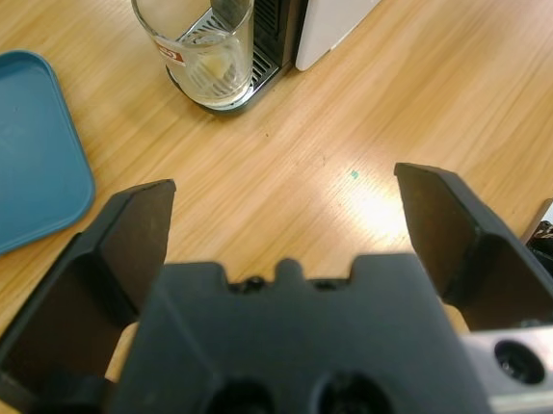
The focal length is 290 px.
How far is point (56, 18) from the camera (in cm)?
26.8
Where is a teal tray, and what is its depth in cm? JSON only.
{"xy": [15, 144], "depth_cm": 24.8}
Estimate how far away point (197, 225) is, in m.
0.257
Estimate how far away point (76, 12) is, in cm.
27.1
